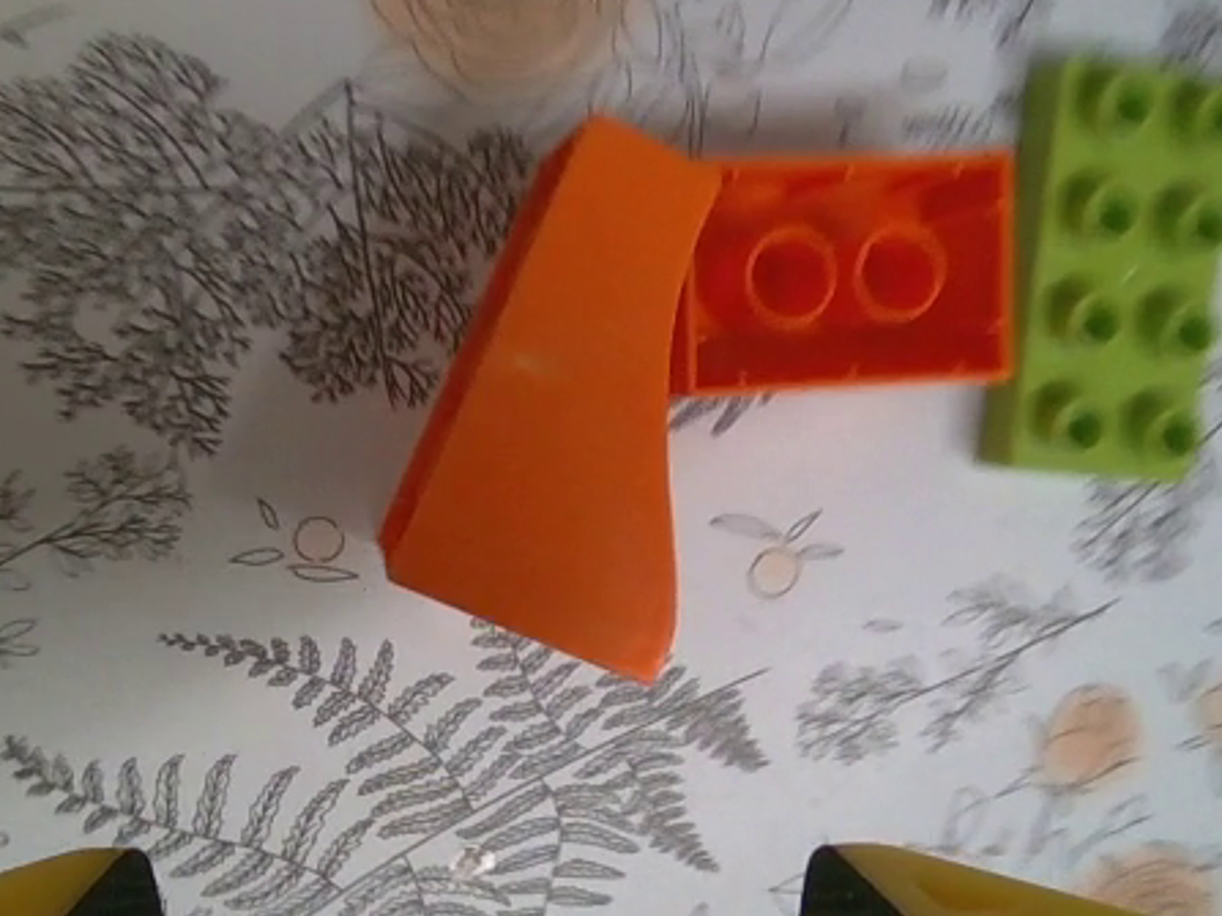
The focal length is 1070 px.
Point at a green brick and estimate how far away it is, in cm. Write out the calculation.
Location: (1127, 162)
Edge pixels: (1090, 471), (1143, 64)
Size in the image = √((1143 − 1090)² + (471 − 64)²) = 410 px
Physical size ≈ 6.2 cm
Distance from the camera = focal length × physical size / size in the image = 1070 × 6.2 / 410 = 16.2 cm
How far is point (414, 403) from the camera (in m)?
0.16
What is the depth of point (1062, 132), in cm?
16.0
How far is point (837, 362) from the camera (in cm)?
14.7
